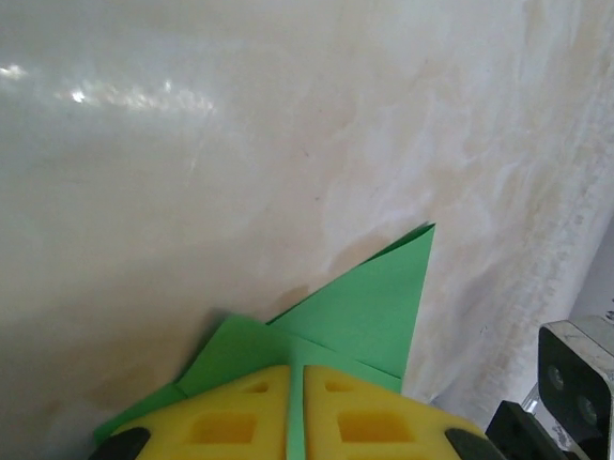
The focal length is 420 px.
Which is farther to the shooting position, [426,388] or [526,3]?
[426,388]

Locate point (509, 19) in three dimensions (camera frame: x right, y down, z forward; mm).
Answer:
(56, -58, 117)

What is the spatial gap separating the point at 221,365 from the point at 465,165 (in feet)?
0.31

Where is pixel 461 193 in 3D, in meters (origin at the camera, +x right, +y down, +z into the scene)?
(0.049, -0.012, 0.135)

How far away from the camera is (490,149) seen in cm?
14.0

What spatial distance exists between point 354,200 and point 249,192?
3.0cm

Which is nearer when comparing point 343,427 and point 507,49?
point 343,427

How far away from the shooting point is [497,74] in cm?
12.4

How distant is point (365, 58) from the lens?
77 mm

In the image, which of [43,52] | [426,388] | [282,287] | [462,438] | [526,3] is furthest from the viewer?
[426,388]

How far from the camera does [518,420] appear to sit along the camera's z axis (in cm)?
20.0

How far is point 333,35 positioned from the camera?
0.07m

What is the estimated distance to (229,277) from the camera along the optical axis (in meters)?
0.07

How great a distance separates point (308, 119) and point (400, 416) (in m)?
0.05

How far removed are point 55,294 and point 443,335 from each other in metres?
0.16

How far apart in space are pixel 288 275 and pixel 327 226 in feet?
0.04

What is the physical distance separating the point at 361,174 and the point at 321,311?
0.03 m

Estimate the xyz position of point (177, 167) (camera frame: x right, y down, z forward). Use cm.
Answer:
(-1.8, -0.8, 5.6)

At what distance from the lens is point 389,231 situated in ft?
0.35

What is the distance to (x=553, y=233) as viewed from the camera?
0.28 meters

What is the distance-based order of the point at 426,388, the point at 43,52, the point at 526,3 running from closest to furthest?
the point at 43,52, the point at 526,3, the point at 426,388

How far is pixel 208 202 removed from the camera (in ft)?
0.20

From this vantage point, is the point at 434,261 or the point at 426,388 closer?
the point at 434,261
